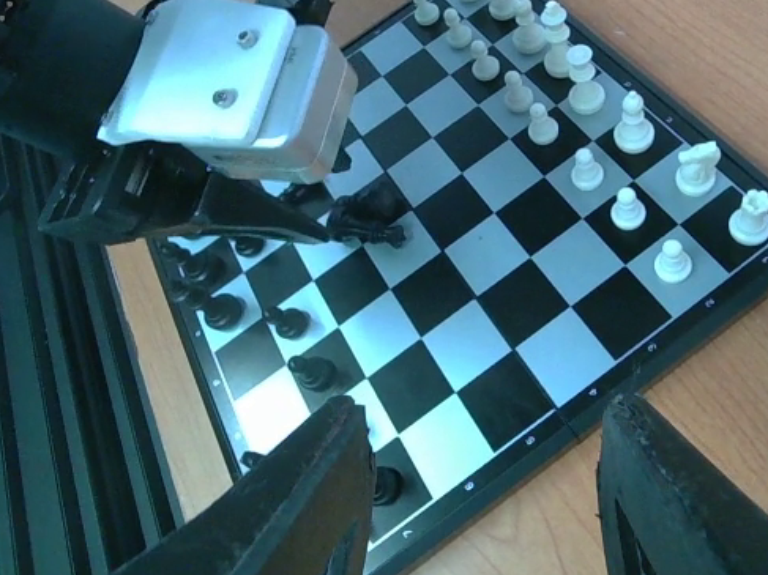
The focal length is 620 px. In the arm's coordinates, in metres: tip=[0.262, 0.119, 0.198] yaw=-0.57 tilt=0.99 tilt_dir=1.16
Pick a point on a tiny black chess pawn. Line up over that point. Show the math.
Tiny black chess pawn: pixel (221, 309)
Spot straight below the gripper: (592, 515)
Gap right in the picture ≈ -0.180 m
Gap up in the picture ≈ 0.094 m
Picture right, in the arm's axes = (cos(yaw), sin(yaw)) = (cos(-0.57), sin(-0.57)) = (0.842, -0.540)
Picture up, in the arm's axes = (-sin(yaw), cos(yaw)) = (0.540, 0.842)
Move = gap right × picture right + gap up × picture up = -0.180 × (0.842, -0.540) + 0.094 × (0.540, 0.842) = (-0.101, 0.176) m
New position = tip + move = (0.262, 0.119) + (-0.101, 0.176) = (0.161, 0.295) m
Distance to move = √((-0.101)² + 0.176²) = 0.203 m
Lined up before the move (within 0.02 m)? 0.203 ≥ 0.02, so no
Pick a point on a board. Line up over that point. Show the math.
Board: pixel (484, 341)
Spot straight below the gripper: (592, 515)
Gap right in the picture ≈ -0.042 m
Gap up in the picture ≈ 0.071 m
Picture right, in the arm's axes = (cos(yaw), sin(yaw)) = (cos(-0.57), sin(-0.57)) = (0.842, -0.540)
Picture up, in the arm's axes = (-sin(yaw), cos(yaw)) = (0.540, 0.842)
Move = gap right × picture right + gap up × picture up = -0.042 × (0.842, -0.540) + 0.071 × (0.540, 0.842) = (0.003, 0.082) m
New position = tip + move = (0.262, 0.119) + (0.003, 0.082) = (0.265, 0.201) m
Distance to move = √(0.003² + 0.082²) = 0.082 m
Lined up before the move (within 0.02 m)? 0.082 ≥ 0.02, so no
